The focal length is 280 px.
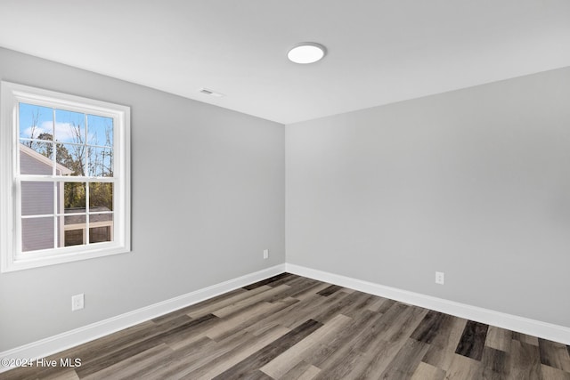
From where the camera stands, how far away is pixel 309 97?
3309mm

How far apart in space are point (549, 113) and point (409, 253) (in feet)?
6.28

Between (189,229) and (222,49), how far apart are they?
80.4 inches

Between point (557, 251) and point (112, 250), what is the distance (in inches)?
163

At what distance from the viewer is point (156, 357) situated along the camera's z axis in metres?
2.30

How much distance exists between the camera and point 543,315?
2.56 metres

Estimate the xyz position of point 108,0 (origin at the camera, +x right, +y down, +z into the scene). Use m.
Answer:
(-1.04, -1.11, 1.63)

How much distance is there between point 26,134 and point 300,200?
3.28 meters

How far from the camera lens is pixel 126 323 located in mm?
2768

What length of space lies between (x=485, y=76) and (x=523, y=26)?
87 centimetres

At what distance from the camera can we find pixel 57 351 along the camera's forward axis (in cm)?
235

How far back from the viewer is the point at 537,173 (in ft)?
8.54

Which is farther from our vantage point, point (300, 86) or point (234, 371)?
point (300, 86)

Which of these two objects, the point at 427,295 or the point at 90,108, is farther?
the point at 427,295

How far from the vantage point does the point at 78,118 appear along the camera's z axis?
2602 mm

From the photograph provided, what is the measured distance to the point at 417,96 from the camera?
327cm

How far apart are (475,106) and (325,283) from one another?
288 cm

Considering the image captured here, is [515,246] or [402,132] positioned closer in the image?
[515,246]

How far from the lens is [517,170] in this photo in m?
2.69

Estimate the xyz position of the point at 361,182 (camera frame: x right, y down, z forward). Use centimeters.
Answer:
(104, -10, 379)

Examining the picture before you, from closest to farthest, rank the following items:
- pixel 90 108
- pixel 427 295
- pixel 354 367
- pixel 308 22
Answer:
pixel 308 22
pixel 354 367
pixel 90 108
pixel 427 295

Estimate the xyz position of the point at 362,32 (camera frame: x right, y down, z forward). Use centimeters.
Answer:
(54, -111, 197)

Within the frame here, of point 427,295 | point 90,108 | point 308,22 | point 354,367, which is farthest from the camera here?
point 427,295
